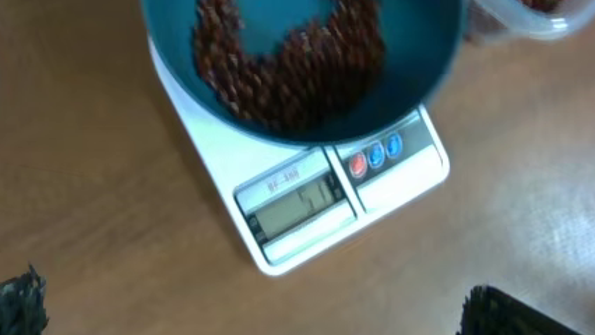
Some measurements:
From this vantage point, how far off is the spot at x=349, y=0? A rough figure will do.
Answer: About 29cm.
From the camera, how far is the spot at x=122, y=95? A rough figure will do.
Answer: Roughly 30cm.
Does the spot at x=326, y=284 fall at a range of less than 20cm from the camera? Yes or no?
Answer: No.
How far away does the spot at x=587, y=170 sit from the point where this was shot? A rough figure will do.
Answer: I'd estimate 37cm.
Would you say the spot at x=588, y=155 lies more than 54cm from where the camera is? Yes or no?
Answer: No.
